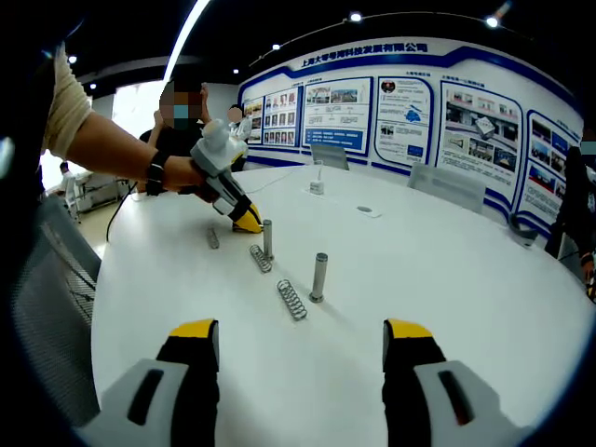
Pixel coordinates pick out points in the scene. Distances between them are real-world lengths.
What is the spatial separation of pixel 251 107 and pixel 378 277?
14.827ft

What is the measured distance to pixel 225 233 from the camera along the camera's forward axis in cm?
33.6

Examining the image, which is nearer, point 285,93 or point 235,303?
point 235,303

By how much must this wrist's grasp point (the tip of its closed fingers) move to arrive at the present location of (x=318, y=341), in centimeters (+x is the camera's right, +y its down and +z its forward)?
(1.1, 3.9, 3.3)

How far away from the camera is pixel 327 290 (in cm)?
22.3

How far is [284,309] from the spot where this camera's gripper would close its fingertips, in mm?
74

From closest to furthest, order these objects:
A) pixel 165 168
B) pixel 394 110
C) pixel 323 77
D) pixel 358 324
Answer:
pixel 358 324, pixel 165 168, pixel 394 110, pixel 323 77

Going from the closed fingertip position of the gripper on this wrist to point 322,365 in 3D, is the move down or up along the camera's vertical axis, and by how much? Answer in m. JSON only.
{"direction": "down", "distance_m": 0.051}

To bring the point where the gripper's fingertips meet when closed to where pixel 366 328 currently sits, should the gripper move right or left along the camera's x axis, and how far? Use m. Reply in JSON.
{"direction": "right", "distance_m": 0.061}

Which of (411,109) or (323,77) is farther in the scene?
(323,77)

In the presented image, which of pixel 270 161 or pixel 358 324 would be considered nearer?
pixel 358 324

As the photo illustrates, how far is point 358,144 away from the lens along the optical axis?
2.188m

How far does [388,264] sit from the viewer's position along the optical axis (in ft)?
0.904

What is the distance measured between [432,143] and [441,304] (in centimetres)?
200.3

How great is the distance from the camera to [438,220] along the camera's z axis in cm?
48.3

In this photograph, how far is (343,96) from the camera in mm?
2088

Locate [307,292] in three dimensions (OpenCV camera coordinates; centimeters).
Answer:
(0.7, 7.2, 21.8)

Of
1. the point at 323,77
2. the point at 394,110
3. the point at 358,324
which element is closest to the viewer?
the point at 358,324

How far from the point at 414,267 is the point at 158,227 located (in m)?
0.488

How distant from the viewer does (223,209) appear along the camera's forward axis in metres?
0.292

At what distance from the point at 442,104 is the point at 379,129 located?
0.836 metres

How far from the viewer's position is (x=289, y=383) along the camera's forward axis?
119 mm

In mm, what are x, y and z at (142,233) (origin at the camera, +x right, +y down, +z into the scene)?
(-331, 6, 310)

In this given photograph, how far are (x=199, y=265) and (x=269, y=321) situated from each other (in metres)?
0.136

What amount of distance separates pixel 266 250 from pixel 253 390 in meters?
0.183

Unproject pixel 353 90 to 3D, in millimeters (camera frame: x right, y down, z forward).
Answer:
(655, -1756, 1955)

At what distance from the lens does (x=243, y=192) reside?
13.64 inches
